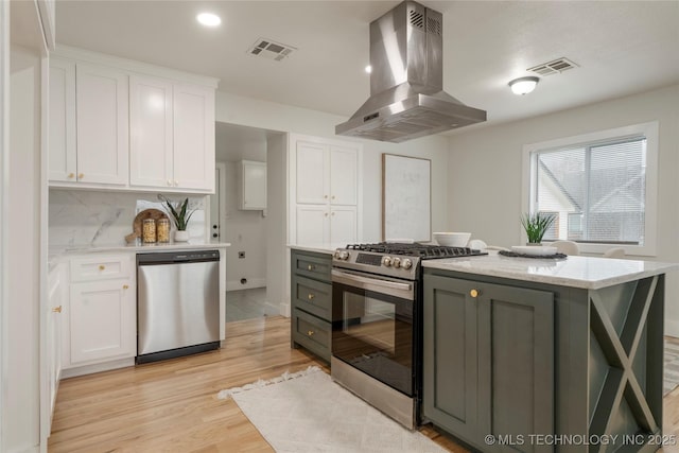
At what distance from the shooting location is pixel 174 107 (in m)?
3.23

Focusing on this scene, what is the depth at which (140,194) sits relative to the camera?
339 centimetres

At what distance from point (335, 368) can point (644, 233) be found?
3494 mm

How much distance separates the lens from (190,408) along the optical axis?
7.24 feet

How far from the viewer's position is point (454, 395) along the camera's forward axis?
1.77 meters

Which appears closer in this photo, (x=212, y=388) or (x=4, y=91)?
(x=4, y=91)

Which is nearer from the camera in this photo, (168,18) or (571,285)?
(571,285)

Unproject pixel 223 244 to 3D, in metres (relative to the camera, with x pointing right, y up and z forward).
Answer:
(-1.03, -0.16, 3.23)

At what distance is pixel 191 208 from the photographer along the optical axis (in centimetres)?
365

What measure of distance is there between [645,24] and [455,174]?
129 inches

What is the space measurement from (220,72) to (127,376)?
261cm

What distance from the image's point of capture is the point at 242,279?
647cm

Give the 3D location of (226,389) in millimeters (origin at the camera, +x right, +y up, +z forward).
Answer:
(-754, -1090, 2441)

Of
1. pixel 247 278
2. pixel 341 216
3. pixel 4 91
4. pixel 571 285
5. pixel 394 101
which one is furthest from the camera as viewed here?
pixel 247 278

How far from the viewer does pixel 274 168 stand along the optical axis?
4434 mm

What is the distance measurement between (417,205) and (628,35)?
3.10m

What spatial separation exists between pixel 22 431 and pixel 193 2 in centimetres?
242

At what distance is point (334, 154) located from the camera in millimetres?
4512

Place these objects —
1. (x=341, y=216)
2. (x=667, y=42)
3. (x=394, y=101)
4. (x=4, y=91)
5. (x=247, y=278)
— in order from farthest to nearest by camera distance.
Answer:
(x=247, y=278) → (x=341, y=216) → (x=667, y=42) → (x=394, y=101) → (x=4, y=91)

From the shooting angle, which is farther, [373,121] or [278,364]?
[278,364]

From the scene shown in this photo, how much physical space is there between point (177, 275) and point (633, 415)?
3034 millimetres

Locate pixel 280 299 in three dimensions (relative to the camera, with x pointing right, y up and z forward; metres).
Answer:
(-0.70, -0.87, 4.34)

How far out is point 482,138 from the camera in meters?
5.32
